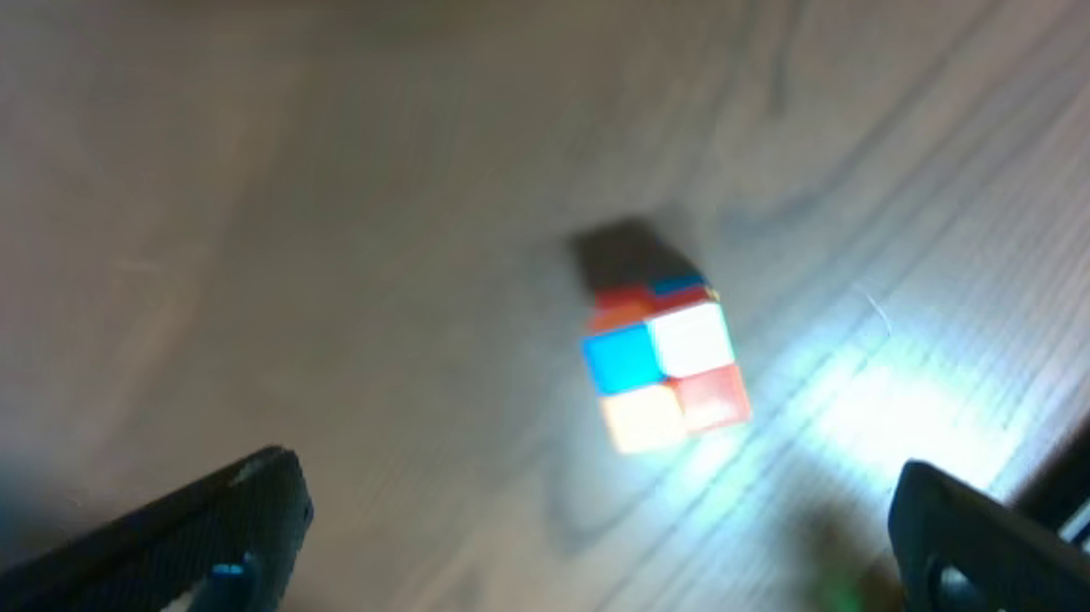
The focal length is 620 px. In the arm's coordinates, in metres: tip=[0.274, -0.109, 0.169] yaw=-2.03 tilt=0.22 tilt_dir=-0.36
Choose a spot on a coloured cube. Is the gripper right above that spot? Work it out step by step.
Coloured cube: at (656, 346)
Where the gripper would land: (601, 276)
Offset right in the picture ≈ 0.020 m
Offset up in the picture ≈ -0.017 m
Picture right, in the arm's axes = (cos(yaw), sin(yaw)) = (cos(-2.03), sin(-2.03)) = (-0.443, -0.896)
Picture up, in the arm's axes = (-sin(yaw), cos(yaw)) = (0.896, -0.443)
Move = offset right * picture right + offset up * picture up = 0.020 * (-0.443, -0.896) + (-0.017) * (0.896, -0.443) = (-0.024, -0.010) m
New position = tip + move = (0.274, -0.109) + (-0.024, -0.010) = (0.250, -0.119) m
Length of the move = sqrt((-0.024)^2 + (-0.010)^2) = 0.026 m
Lined up (within 0.02 m)? 0.026 >= 0.02, so no
